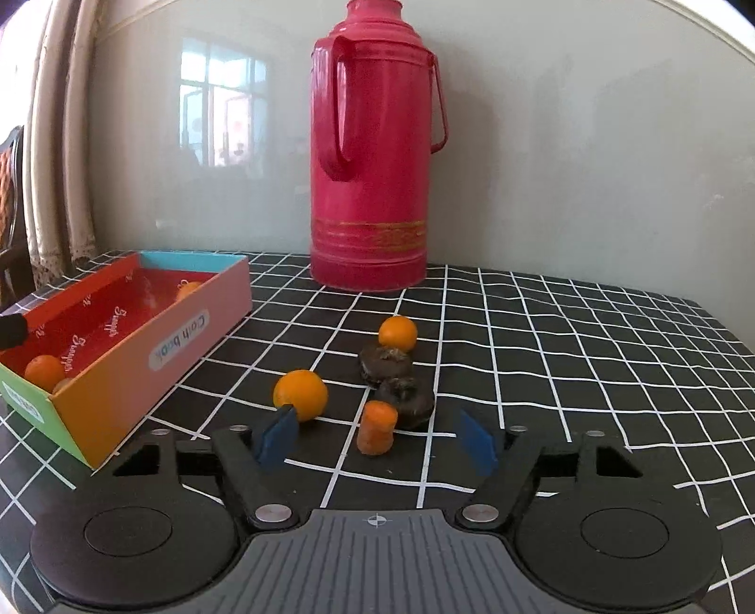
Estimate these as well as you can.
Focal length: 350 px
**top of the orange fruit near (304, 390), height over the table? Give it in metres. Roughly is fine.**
~0.03 meters

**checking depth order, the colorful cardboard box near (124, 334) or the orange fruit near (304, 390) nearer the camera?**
the orange fruit

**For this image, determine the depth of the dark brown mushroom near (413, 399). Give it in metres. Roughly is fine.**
~0.21 meters

